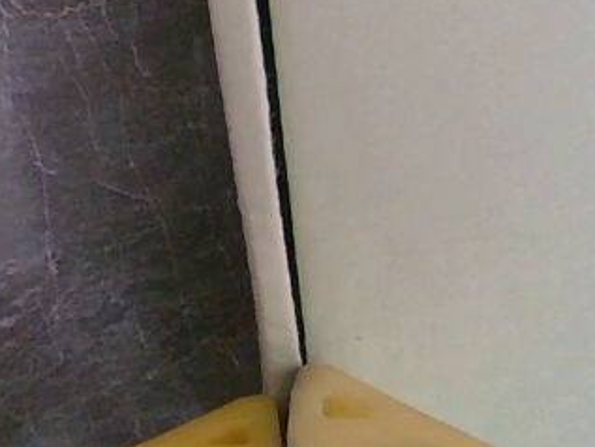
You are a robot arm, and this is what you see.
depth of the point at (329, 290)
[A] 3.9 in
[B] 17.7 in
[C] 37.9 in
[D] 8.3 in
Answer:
[A] 3.9 in
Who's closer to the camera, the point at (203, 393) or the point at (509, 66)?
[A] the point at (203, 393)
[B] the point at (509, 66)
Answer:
[B] the point at (509, 66)
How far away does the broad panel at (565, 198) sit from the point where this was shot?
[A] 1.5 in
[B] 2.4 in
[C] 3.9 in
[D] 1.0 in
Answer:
[C] 3.9 in
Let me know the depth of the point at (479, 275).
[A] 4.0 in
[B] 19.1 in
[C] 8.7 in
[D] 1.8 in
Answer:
[A] 4.0 in
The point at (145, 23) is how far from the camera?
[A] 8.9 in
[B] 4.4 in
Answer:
[B] 4.4 in
